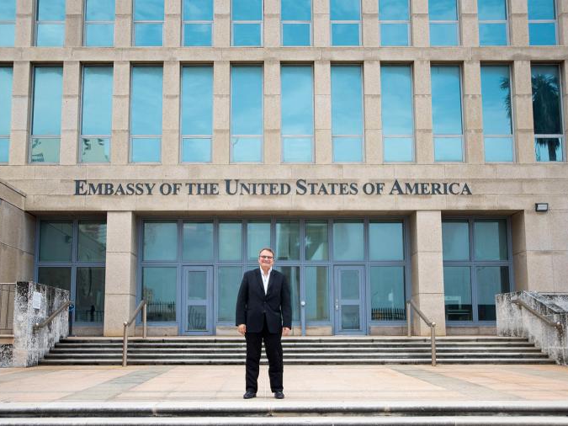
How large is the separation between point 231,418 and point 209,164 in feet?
45.9

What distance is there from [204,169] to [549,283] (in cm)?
1013

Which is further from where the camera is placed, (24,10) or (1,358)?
(24,10)

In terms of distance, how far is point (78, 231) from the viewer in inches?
864

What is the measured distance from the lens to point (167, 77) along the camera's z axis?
21744mm

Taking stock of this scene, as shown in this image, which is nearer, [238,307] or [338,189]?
[238,307]

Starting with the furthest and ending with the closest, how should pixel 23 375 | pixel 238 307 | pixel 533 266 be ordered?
pixel 533 266
pixel 23 375
pixel 238 307

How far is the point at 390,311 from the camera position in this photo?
2182 centimetres

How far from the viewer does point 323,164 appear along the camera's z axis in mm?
21209

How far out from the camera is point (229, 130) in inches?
850

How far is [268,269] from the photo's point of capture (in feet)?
30.3

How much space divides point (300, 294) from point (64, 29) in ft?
34.3

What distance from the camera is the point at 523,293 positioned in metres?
17.7

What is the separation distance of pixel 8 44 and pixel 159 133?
521cm

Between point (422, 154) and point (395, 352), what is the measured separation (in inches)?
261

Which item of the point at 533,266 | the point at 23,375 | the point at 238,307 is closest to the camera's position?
the point at 238,307

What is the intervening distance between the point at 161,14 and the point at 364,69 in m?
6.32

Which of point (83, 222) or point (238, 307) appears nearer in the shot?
point (238, 307)

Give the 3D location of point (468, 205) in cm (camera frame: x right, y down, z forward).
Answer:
(519, -20, 2107)

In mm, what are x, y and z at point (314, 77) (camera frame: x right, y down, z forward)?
(891, -4000, 21939)

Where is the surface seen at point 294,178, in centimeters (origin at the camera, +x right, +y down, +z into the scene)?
(31, -99, 2109)

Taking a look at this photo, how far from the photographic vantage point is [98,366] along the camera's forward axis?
15828 mm

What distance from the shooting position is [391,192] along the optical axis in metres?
21.1
